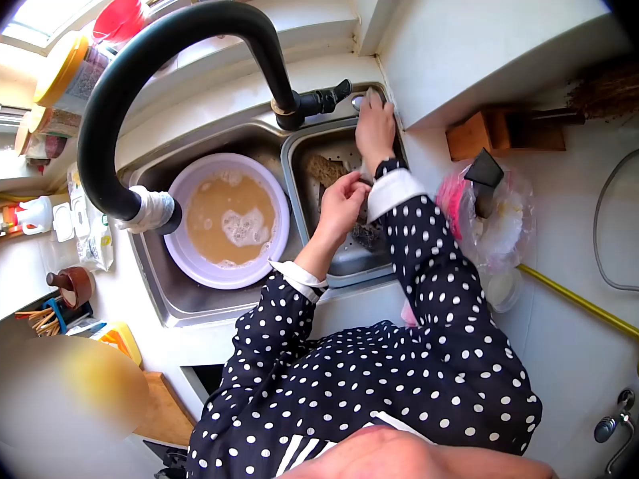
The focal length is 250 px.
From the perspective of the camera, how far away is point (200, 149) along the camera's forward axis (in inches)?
18.69

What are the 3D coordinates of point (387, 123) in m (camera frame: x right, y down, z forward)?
(0.117, -0.198, 0.375)

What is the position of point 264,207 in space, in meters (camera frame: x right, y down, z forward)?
(-0.138, -0.081, 0.604)

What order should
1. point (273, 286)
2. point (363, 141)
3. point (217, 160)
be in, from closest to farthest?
point (273, 286) → point (363, 141) → point (217, 160)

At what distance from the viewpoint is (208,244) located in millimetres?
611

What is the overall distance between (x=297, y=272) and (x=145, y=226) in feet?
0.687

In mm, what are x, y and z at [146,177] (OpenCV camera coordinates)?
(-405, -148, 456)

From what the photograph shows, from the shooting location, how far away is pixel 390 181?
1.133ft

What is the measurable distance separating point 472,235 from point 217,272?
1.822ft

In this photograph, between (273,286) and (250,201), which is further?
(250,201)

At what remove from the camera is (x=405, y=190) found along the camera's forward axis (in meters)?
0.334

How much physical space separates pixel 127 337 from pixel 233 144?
1.806 ft

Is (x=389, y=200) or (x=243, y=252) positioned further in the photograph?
(x=243, y=252)

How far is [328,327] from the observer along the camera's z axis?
0.474 m

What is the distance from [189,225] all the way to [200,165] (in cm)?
16.6

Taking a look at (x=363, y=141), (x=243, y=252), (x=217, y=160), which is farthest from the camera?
(x=243, y=252)

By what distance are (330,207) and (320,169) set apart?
0.562 ft

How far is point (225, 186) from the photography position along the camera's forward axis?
588 millimetres

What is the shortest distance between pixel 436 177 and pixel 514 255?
20.9 cm

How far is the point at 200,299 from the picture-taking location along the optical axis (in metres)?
0.546

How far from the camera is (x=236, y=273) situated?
58.5 cm

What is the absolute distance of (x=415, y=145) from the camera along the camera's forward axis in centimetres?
41.7

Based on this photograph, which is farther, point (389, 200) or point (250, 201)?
point (250, 201)
